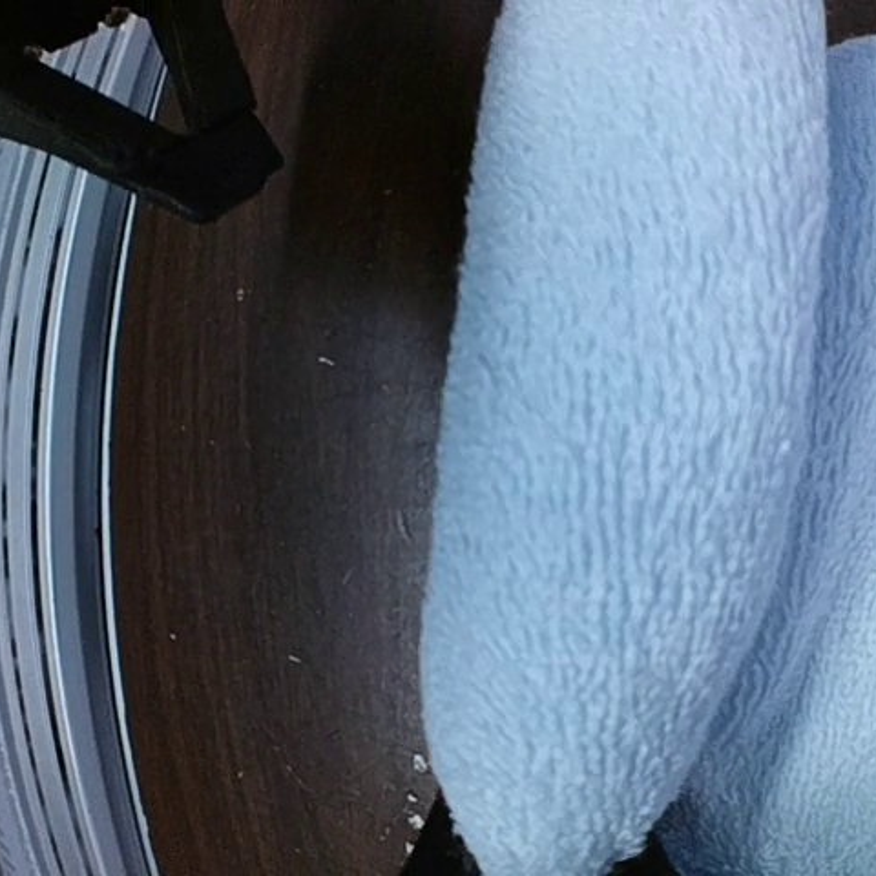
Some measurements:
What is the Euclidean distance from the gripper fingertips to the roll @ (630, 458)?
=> 65 mm
